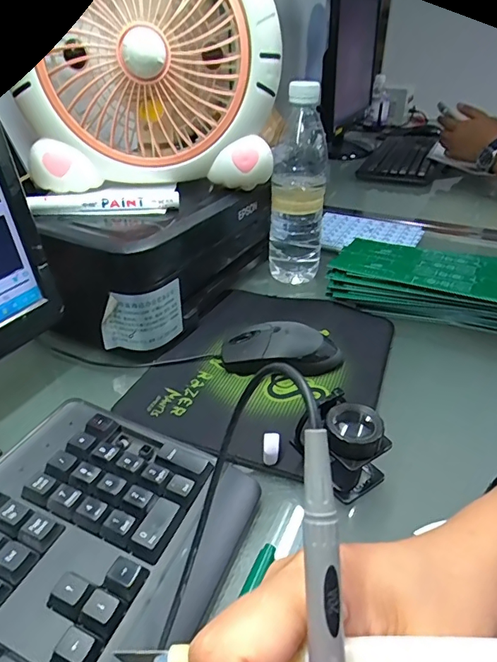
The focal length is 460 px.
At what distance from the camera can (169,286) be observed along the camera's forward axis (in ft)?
1.428

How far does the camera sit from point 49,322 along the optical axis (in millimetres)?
389

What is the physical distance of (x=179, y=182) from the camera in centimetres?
50.5

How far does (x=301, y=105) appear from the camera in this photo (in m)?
0.496

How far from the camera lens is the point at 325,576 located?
0.122 meters

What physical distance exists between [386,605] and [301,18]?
203.3cm

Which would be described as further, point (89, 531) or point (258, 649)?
point (89, 531)

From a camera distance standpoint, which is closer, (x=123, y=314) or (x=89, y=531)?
(x=89, y=531)

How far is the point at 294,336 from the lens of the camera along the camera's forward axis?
430 millimetres

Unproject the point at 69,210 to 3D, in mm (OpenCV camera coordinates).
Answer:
(-170, -114, 435)

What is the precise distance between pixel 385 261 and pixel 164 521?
0.395 m

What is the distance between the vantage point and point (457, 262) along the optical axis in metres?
0.529

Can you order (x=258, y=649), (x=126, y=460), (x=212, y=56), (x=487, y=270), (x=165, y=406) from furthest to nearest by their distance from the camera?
(x=487, y=270) > (x=212, y=56) > (x=165, y=406) > (x=126, y=460) > (x=258, y=649)

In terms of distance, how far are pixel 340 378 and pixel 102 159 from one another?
1.058 ft

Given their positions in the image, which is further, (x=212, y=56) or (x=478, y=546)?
(x=212, y=56)

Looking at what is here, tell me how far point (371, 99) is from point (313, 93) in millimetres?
1019

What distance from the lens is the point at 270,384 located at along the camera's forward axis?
423mm

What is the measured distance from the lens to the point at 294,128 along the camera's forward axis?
20.61 inches

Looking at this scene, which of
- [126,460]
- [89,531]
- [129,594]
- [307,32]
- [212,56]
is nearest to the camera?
[129,594]

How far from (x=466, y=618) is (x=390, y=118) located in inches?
61.75

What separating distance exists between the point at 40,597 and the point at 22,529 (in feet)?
0.125

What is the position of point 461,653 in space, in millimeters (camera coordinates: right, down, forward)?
(60, 91, 129)

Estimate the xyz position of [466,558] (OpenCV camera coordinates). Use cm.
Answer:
(8.1, 8.4, 16.9)
